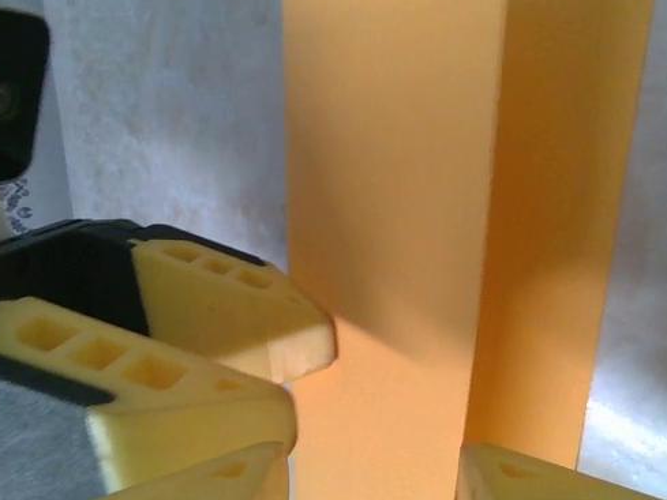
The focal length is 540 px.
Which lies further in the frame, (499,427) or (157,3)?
(157,3)

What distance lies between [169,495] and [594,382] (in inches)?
3.23

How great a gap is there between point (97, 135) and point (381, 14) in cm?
40.0

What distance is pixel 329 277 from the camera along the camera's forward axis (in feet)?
0.496

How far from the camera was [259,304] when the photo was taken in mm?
150

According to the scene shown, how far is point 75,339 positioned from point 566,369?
3.97 inches

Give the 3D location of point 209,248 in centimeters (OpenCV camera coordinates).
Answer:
(-3.8, 0.0, 16.9)

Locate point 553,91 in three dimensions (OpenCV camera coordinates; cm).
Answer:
(4.0, -2.8, 9.5)

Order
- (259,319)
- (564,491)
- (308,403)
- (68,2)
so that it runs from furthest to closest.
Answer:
1. (68,2)
2. (308,403)
3. (259,319)
4. (564,491)

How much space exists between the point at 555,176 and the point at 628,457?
57mm

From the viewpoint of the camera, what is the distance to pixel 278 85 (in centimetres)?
19.5

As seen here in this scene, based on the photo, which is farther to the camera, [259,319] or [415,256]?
[259,319]

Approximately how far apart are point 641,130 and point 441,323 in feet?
0.172

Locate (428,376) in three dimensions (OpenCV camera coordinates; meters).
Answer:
(0.021, 0.028, 0.117)

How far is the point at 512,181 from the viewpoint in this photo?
0.102 metres

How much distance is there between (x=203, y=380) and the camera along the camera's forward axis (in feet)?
0.355

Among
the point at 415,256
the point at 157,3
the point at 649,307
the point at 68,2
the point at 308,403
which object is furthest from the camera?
the point at 68,2

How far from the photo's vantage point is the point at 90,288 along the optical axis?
165 millimetres

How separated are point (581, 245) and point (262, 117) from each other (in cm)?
14.1

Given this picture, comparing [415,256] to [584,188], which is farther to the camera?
[415,256]

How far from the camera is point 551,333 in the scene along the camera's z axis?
10.8cm

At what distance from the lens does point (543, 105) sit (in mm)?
96

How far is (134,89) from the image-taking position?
1.146 feet
